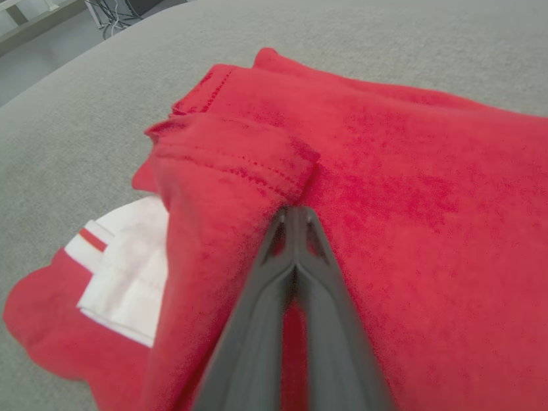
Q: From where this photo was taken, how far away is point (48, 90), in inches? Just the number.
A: 13.5
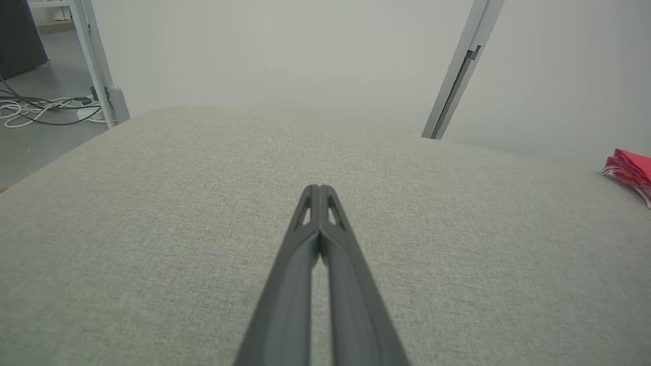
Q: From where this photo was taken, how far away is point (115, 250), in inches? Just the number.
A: 7.4
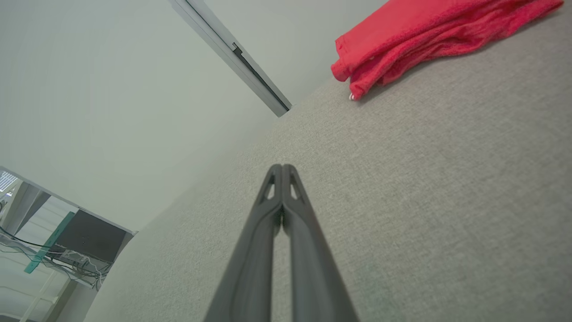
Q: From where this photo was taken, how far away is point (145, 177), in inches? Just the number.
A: 35.1
